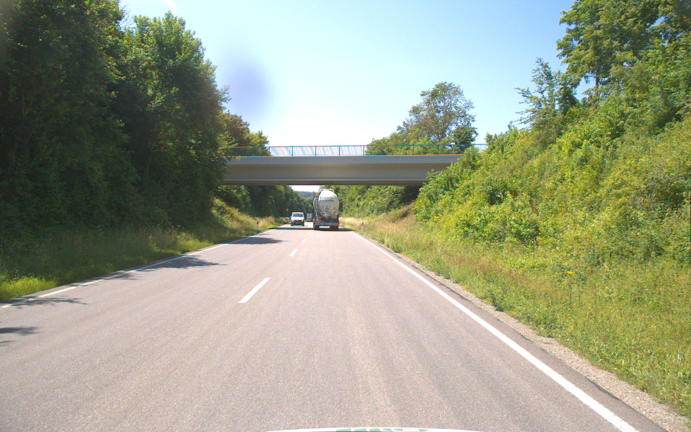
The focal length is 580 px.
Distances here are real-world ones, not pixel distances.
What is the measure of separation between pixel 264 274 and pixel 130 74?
69.2 ft

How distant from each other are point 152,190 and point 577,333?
30429mm

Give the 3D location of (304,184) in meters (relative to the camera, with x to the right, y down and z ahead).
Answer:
(-5.46, -3.12, 68.47)

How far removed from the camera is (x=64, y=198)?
2307 cm

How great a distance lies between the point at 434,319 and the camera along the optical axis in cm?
865

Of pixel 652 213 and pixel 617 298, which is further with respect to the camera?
pixel 652 213

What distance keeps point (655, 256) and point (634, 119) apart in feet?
57.4

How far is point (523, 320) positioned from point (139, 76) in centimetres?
3070

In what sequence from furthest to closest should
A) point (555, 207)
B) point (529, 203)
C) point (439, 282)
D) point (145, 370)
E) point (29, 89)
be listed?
1. point (529, 203)
2. point (555, 207)
3. point (29, 89)
4. point (439, 282)
5. point (145, 370)

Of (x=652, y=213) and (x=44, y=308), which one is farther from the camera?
(x=652, y=213)

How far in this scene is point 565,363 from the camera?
20.3 ft

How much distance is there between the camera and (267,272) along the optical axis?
15443 millimetres

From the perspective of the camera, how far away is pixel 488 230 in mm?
26956

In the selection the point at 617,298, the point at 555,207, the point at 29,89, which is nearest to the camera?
the point at 617,298

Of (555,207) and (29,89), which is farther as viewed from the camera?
(555,207)

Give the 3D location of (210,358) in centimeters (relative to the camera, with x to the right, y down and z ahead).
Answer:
(-150, 148, 620)

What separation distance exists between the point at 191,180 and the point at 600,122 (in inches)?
1102

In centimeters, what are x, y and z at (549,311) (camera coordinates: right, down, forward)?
(289, 139, 851)

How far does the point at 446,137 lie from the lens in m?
70.8

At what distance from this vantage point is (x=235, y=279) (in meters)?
13.8

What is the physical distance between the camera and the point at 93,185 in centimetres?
2365

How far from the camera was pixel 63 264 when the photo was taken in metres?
15.1

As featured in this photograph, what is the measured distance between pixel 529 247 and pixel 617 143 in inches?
353
